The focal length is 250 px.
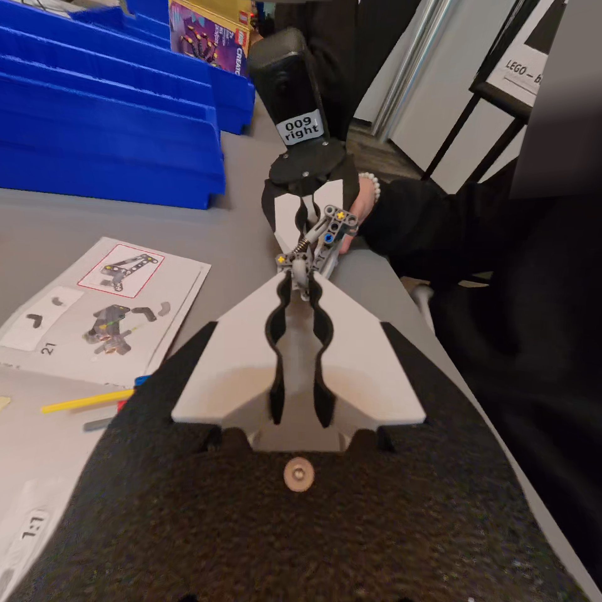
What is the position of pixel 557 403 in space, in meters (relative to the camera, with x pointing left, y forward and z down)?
(-0.227, 0.224, 0.091)

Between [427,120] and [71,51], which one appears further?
[427,120]

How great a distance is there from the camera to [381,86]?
3.27 meters

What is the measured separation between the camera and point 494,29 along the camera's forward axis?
88.32 inches

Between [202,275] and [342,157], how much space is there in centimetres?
17.3

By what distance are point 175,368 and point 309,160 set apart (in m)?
0.23

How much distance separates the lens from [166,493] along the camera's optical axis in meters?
0.05

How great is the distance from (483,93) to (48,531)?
874 mm

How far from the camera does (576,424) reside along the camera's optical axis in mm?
211

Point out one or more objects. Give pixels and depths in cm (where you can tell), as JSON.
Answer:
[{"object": "grey suspension sub-assembly", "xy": [320, 242]}, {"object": "open instruction booklet", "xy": [107, 309], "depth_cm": 20.0}, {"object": "yellow axle", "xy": [86, 403], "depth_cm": 14.0}, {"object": "grey counter", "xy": [234, 208], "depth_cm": 33.6}]

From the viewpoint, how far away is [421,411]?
66 millimetres

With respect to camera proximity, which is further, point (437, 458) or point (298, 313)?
point (298, 313)

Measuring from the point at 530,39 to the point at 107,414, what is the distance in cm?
84.3

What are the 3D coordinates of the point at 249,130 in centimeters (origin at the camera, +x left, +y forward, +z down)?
(11.6, 57.0, -38.5)

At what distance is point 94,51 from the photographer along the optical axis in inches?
12.56

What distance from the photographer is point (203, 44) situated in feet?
1.57

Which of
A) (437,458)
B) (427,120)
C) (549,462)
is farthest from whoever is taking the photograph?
(427,120)

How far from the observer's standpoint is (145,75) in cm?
34.3
